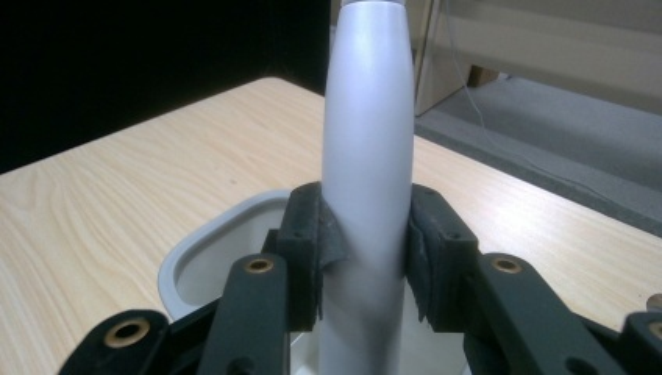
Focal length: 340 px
How much farther from the viewer is the holder @ (203,258) than the handle @ (367,157) (mm)? Roughly is fine.
Answer: around 63mm
Would point (562,169) be more than 1000mm from the camera in this shot? True or false?
Answer: true
Which of point (30,202) and point (569,63) is at the greater distance from the camera?
Answer: point (569,63)
Checking: how far is the handle @ (367,157) from the holder @ (203,258) (mm)? Roughly is fine.
Answer: around 98mm
